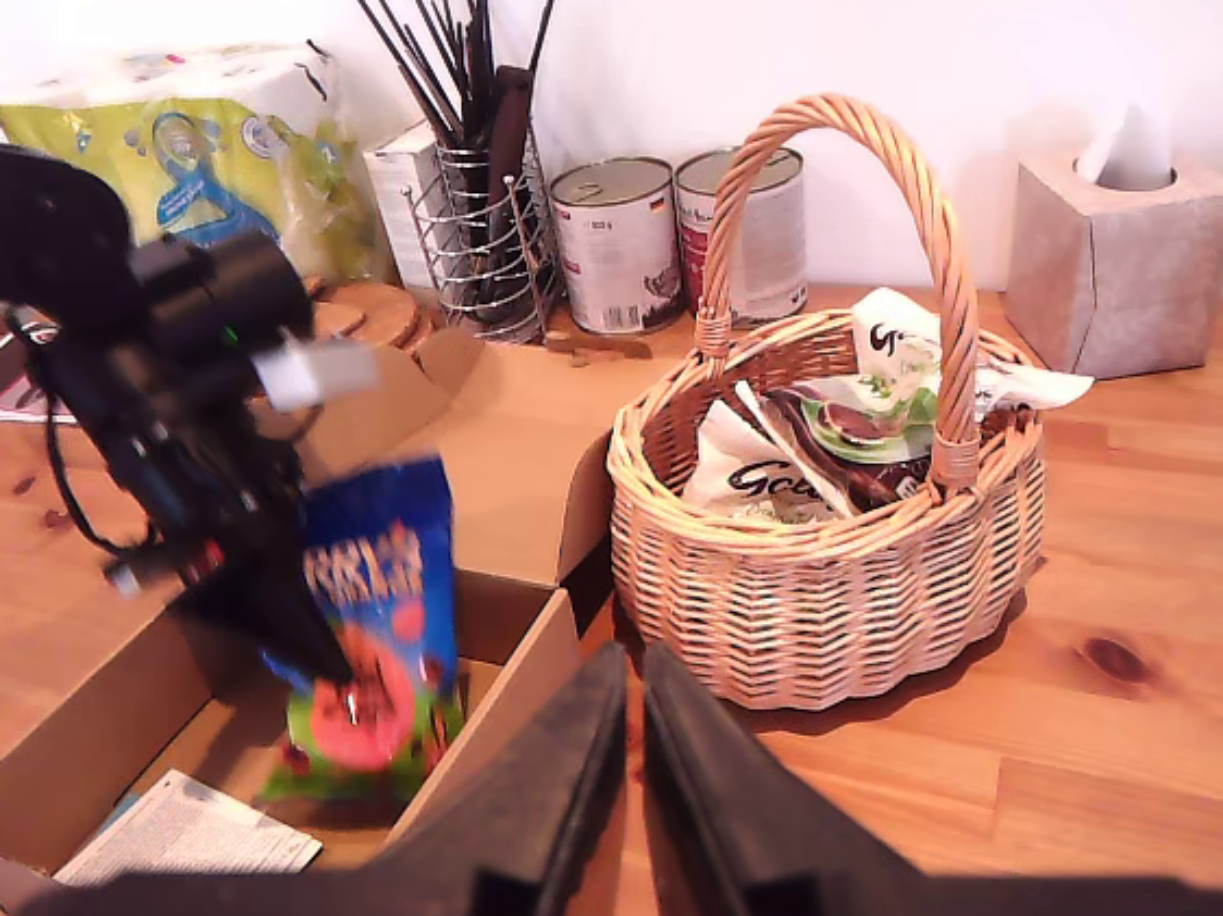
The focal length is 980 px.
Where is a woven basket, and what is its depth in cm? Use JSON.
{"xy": [812, 614], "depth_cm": 42.8}
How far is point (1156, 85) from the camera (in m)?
0.684
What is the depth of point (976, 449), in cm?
40.6
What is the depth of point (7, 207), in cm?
37.3
